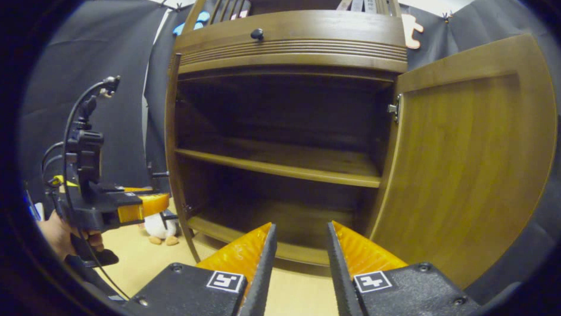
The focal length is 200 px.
### please estimate depth for the open cabinet at [287, 152]
Answer in inches. A rough figure will do.
~20 in.

### please estimate depth for point [424, 139]
Answer in inches. A rough figure will do.
~8 in.

### please estimate depth for point [221, 84]
Answer in inches. A rough figure will do.
~19 in.

### please estimate depth for point [297, 249]
Answer in inches. A rough figure will do.
~19 in.

### please estimate depth for point [163, 53]
Answer in inches. A rough figure will do.
~32 in.

### please estimate depth for point [280, 188]
Answer in inches. A rough figure will do.
~30 in.

### From this vantage point, how far off is point [246, 107], in inches? A rough figure will do.
~25 in.

### Say whether point [228, 214] is located less than 11 in from the camera that shot this. True or false?
False.

